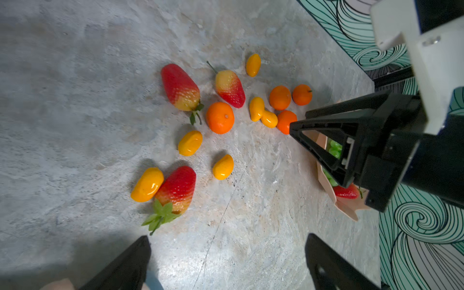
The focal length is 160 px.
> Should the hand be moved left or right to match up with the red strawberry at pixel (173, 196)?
Aligning the TCP with the red strawberry at pixel (173, 196) requires a shift to the left.
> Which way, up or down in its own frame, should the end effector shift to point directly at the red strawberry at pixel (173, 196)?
In the gripper frame, the vertical direction toward the red strawberry at pixel (173, 196) is down.
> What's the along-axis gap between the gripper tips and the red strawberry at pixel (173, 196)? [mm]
The remaining forward travel before the fingers are even with the red strawberry at pixel (173, 196) is 77 millimeters.
